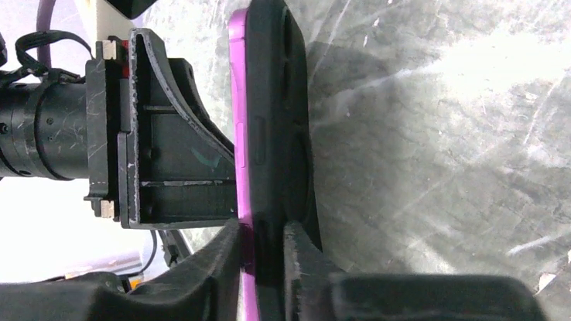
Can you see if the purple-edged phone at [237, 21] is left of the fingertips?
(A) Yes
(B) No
A
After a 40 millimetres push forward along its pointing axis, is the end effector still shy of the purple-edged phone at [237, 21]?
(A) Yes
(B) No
A
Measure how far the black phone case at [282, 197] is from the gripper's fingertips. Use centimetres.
2.3 centimetres
